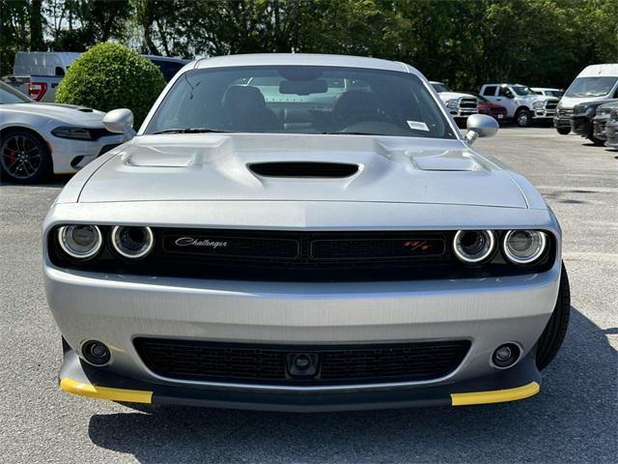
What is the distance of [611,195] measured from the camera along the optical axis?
902 centimetres

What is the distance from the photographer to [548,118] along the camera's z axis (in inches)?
1059

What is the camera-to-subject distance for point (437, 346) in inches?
98.3

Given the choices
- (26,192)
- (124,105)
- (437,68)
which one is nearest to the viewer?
(26,192)

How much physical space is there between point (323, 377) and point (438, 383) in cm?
41

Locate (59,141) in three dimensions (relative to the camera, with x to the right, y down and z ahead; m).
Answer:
(-3.06, -1.11, 8.87)

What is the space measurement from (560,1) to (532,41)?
483cm

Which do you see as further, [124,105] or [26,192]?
[124,105]

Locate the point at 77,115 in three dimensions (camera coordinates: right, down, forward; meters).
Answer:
(-2.93, -1.48, 9.17)

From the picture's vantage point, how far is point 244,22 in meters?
31.4

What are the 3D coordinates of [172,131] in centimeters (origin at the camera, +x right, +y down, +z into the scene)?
(-71, -52, 375)

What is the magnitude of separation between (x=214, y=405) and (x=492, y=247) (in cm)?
111

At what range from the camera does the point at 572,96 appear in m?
19.6

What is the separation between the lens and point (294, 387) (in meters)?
2.48

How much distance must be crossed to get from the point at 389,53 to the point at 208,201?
31.9m

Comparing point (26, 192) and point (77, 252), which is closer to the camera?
point (77, 252)

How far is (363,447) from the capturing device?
2688 mm

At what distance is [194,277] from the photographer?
2.44 meters

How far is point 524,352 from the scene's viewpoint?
2.61m

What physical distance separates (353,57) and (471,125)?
0.93 meters

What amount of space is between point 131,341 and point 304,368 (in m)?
0.60

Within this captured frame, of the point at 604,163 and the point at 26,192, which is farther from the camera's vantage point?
the point at 604,163

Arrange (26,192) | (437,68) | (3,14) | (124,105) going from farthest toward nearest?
(437,68) > (3,14) > (124,105) > (26,192)
